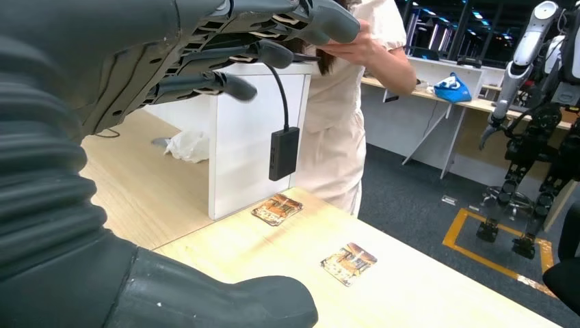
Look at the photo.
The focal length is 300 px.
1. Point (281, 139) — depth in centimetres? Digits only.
38.6
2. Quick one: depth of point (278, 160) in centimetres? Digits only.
39.6
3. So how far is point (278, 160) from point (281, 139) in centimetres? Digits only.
2.9
